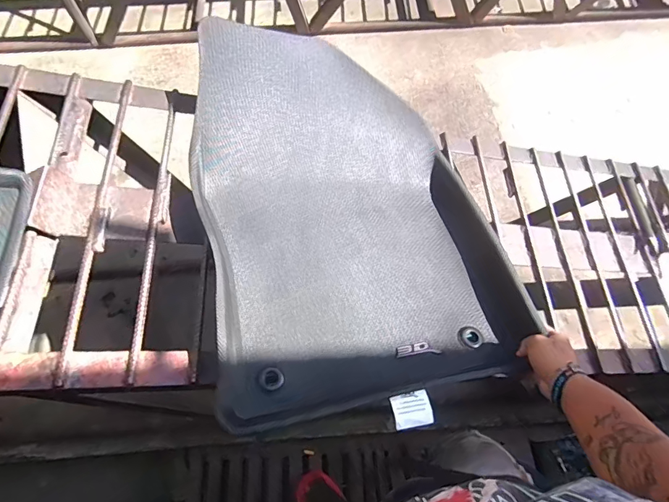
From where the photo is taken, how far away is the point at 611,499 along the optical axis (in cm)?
26.5

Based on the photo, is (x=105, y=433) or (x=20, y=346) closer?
(x=20, y=346)

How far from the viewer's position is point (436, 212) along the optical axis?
901 millimetres

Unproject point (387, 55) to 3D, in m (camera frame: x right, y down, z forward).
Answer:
(0.255, -0.947, 2.047)

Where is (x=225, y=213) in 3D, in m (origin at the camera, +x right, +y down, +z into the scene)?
(-0.191, -0.066, 0.751)

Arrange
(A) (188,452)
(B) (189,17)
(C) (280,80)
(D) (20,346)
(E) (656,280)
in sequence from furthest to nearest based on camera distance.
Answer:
(B) (189,17), (A) (188,452), (E) (656,280), (C) (280,80), (D) (20,346)

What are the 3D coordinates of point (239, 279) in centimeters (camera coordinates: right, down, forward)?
(-15.6, 4.7, 71.0)

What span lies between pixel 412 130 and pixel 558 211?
44.8 cm

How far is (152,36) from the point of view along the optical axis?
6.913ft

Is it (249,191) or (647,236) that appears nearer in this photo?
(249,191)

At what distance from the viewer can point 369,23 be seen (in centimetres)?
210.0

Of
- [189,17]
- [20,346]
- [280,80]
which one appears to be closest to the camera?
[20,346]

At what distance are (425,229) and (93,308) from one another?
45.06 inches

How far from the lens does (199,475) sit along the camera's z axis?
130.2 cm

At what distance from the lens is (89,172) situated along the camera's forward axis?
898mm

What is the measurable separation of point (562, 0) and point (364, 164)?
1930mm

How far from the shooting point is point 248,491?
4.230 ft

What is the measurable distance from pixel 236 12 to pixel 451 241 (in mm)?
2025

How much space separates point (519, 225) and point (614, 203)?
0.383m

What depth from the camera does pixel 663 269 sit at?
42.37 inches

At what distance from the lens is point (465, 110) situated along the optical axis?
1.861 m

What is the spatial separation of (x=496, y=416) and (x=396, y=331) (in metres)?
0.817
